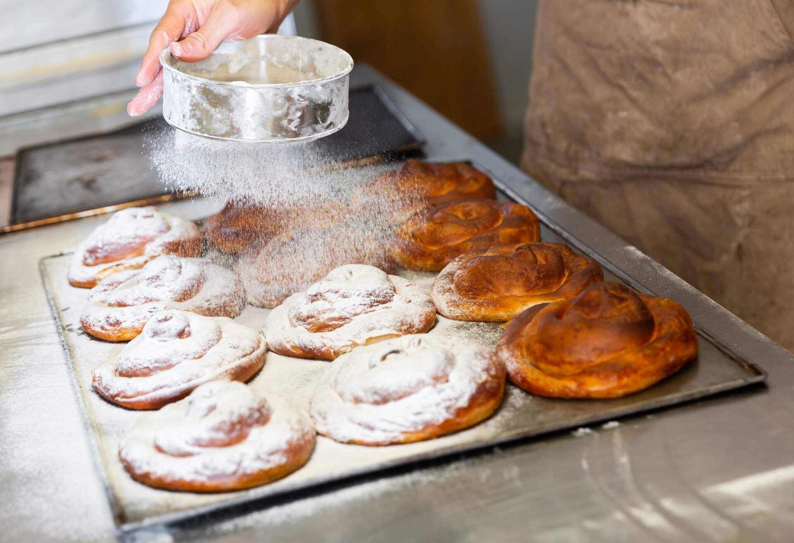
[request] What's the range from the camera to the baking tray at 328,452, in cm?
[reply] 75.9 cm or so.
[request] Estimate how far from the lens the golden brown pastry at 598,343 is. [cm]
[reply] Somewhere near 79.0 cm.
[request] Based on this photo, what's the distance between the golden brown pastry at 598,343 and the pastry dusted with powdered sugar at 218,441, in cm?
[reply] Straight line: 26.4 cm.
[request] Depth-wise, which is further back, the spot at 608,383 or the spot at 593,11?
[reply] Farther: the spot at 593,11
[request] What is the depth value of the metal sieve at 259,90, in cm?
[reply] 81.8 cm or so.
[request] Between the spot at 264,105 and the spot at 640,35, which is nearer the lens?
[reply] The spot at 264,105, by the look of it.
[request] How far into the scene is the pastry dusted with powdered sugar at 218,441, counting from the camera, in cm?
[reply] 73.5 cm.
